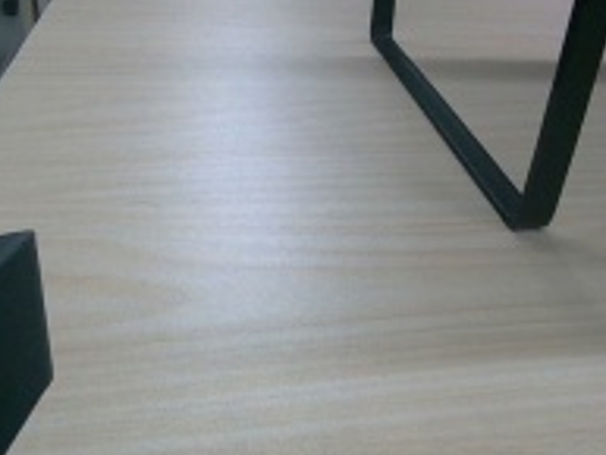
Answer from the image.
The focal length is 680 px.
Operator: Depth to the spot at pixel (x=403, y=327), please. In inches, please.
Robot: Roughly 7.0 in
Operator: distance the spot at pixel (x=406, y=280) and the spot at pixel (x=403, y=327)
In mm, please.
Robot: Roughly 21 mm
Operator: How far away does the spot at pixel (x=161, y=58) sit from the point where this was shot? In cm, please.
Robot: Roughly 33.2 cm
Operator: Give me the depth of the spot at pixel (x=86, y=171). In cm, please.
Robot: Roughly 23.3 cm
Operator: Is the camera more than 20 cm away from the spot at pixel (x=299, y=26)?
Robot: Yes
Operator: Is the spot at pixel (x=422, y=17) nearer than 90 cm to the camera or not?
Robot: Yes
